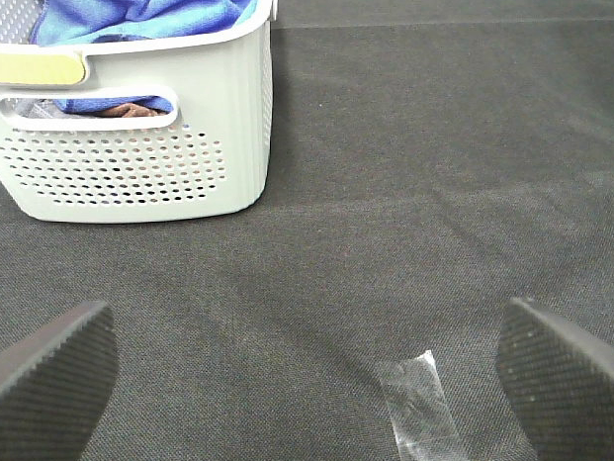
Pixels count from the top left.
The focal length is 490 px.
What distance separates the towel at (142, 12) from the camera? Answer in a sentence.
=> The z-distance from the camera to the towel at (142, 12) is 0.550 m.
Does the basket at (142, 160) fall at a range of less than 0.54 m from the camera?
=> yes
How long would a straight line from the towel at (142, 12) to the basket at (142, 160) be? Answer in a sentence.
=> Going straight from the towel at (142, 12) to the basket at (142, 160) covers 0.258 m.
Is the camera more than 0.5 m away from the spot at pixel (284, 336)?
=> no
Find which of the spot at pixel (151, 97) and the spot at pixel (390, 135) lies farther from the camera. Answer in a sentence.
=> Between the spot at pixel (390, 135) and the spot at pixel (151, 97), the one that lies farther from the camera is the spot at pixel (390, 135).
